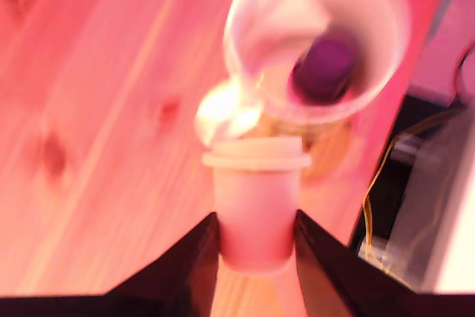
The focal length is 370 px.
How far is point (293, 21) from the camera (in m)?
0.222
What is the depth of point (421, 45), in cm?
24.9
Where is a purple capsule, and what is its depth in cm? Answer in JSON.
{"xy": [322, 74], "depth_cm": 20.5}
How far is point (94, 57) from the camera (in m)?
0.268
